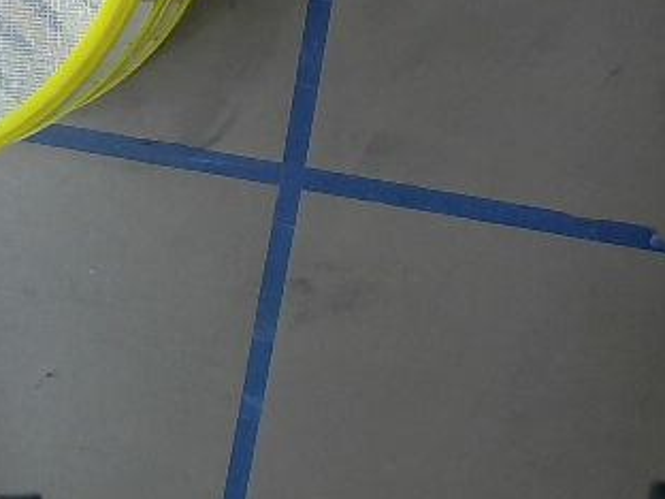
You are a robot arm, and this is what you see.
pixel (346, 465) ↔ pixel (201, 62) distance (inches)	7.5
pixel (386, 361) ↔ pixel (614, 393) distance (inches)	3.9
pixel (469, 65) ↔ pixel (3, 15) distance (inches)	7.5
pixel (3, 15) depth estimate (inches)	12.6
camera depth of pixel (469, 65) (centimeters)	40.8
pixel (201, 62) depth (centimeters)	41.0
